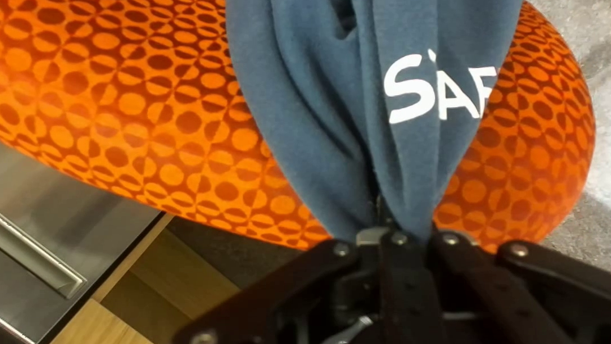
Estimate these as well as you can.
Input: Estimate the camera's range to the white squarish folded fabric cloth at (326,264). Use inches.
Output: white squarish folded fabric cloth not visible
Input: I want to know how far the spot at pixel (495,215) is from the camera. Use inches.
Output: 6.9
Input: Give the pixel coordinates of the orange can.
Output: not in view
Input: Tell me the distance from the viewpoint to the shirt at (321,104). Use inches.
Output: 5.8
